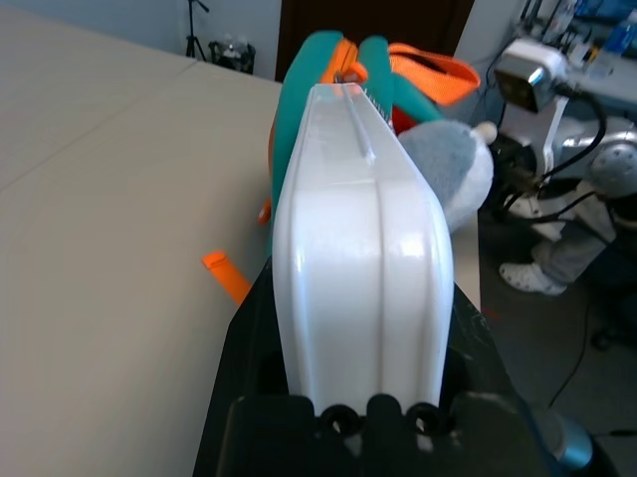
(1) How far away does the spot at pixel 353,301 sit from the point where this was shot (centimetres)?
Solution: 6.9
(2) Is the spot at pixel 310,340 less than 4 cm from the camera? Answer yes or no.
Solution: No.
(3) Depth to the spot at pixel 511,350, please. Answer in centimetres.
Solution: 149.3
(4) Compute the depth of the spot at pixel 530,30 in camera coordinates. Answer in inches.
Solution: 89.4
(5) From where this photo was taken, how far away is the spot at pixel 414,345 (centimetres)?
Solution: 7.1
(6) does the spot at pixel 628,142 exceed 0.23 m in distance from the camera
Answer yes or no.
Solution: Yes.
